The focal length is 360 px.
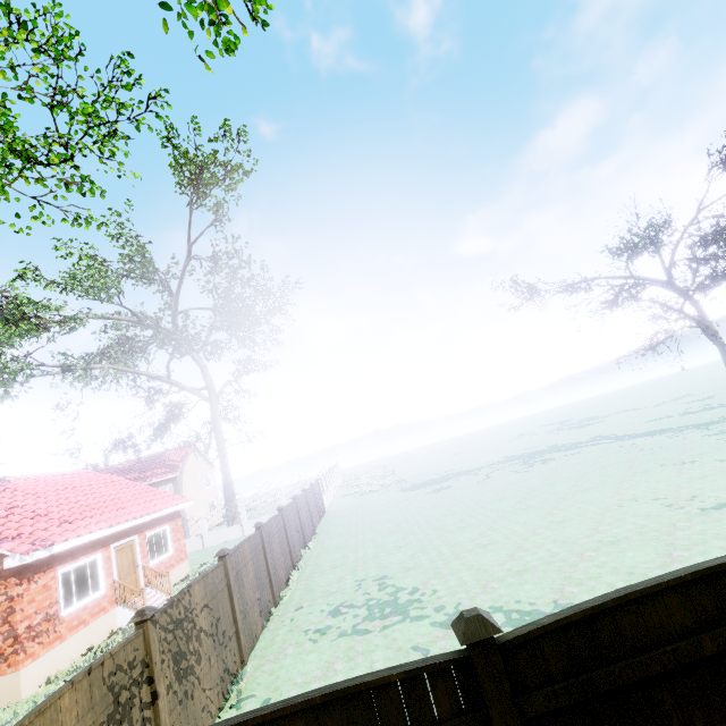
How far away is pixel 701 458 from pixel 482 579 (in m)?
11.3

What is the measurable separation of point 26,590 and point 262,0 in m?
16.0

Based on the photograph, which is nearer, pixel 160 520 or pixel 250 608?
pixel 250 608

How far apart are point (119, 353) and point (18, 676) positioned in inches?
1105

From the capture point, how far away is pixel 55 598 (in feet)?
38.0

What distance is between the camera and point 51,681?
35.1 ft

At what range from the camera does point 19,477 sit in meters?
16.5

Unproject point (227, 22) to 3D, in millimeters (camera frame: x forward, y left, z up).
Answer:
(6238, 2330, 5858)

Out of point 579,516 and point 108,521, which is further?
point 108,521

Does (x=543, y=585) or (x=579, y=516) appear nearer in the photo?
(x=543, y=585)

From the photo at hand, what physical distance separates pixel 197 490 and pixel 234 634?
38104mm

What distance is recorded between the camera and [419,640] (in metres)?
7.43

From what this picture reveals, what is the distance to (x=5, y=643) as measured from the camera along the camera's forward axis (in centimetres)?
1015

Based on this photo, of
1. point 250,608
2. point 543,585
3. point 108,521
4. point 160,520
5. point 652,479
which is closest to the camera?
point 543,585

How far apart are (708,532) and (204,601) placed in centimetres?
1134

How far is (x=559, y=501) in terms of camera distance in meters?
13.8

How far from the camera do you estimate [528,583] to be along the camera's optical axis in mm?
8445

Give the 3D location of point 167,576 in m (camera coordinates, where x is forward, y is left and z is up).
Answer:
(15.86, 8.55, -9.34)

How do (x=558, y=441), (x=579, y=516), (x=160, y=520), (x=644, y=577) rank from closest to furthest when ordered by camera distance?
(x=644, y=577), (x=579, y=516), (x=160, y=520), (x=558, y=441)

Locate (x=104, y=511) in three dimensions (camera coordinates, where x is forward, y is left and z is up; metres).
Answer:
(15.22, 10.82, -6.21)

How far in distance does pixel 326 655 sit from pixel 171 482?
3618 cm

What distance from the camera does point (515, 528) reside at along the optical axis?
1238cm

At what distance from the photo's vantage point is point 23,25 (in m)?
10.0
